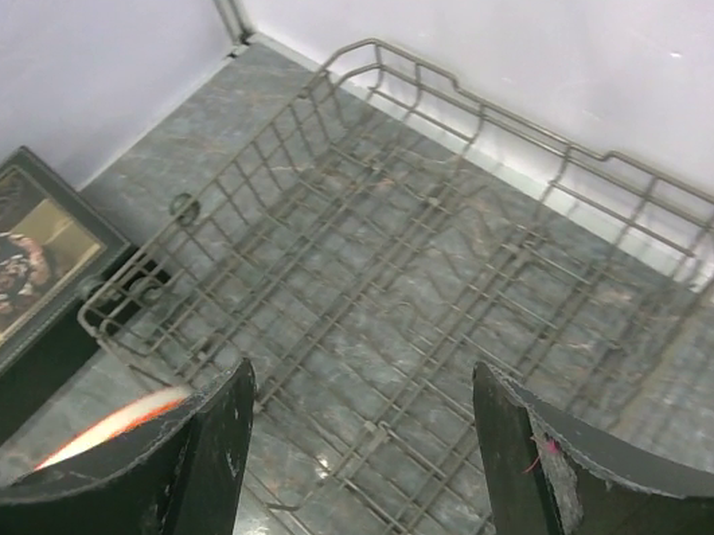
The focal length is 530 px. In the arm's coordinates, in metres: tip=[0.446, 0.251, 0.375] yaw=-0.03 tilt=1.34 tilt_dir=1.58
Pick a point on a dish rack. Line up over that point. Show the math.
Dish rack: at (365, 254)
Where the gripper would land: (428, 510)
Error right in the picture: about -0.054 m
Error up in the picture: about 0.266 m
Picture right, in the arm's axes = (cos(yaw), sin(yaw)) = (cos(-0.03), sin(-0.03)) = (1.000, -0.030)
Picture up, in the arm's axes = (-sin(yaw), cos(yaw)) = (0.030, 1.000)
Move = error right * picture right + error up * picture up = -0.054 * (1.000, -0.030) + 0.266 * (0.030, 1.000) = (-0.046, 0.268) m
New position = tip + move = (0.446, 0.251) + (-0.046, 0.268) = (0.400, 0.519) m
Length of the move = sqrt((-0.046)^2 + 0.268^2) = 0.272 m
Lined up before the move (within 0.02 m)? 0.272 >= 0.02, so no
